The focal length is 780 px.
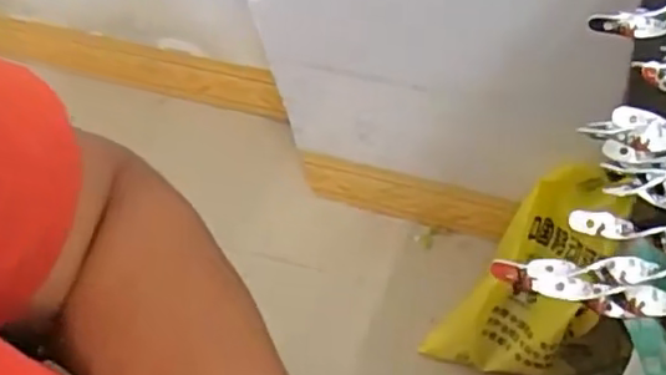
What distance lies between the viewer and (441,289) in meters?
1.15

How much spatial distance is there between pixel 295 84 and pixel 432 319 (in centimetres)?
39.4

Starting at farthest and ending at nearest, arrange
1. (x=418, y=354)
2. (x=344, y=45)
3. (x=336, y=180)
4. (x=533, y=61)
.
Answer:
(x=336, y=180) > (x=418, y=354) > (x=344, y=45) > (x=533, y=61)

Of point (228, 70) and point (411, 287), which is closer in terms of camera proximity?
point (411, 287)

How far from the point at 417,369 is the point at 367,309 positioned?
12.0 centimetres

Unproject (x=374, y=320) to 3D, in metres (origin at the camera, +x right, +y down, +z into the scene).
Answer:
(0.063, 0.196, 1.163)

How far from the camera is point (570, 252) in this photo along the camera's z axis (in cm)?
95.2

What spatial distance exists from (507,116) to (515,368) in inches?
12.58

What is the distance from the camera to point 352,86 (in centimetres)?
98.3

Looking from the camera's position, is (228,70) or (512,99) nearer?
(512,99)

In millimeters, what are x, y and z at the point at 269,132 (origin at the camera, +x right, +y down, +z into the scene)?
(-105, -95, 1363)

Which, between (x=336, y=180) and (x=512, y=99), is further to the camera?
(x=336, y=180)

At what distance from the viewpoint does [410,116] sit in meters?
0.99

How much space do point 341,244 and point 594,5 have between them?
0.63 metres

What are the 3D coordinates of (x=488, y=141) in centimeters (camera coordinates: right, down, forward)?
(20.0, -5.9, 98.1)

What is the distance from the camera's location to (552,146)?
941 mm

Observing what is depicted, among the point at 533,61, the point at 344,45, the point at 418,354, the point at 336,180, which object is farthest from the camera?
the point at 336,180

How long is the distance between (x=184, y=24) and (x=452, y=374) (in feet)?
2.10

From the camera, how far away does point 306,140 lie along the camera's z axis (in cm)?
112.9

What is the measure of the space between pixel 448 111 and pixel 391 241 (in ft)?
1.01

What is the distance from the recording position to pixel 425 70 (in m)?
0.90

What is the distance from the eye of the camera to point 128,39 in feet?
4.38

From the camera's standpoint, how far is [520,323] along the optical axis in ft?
3.21
